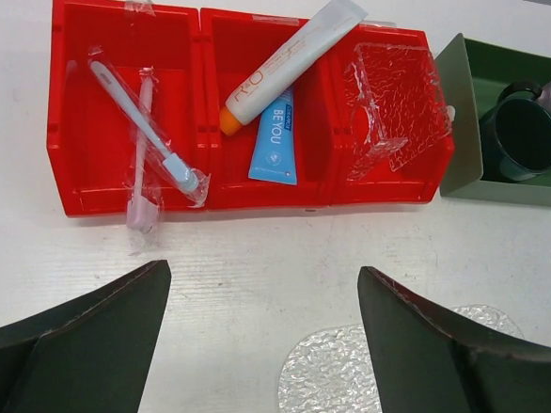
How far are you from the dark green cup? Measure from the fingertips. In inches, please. 16.5 inches
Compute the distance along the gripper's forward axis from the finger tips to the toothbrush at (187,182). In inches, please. 5.3 inches
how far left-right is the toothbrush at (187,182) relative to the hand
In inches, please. left: 2.6 inches
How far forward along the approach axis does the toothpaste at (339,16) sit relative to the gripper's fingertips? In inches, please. 11.2 inches
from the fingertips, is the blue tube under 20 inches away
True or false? true
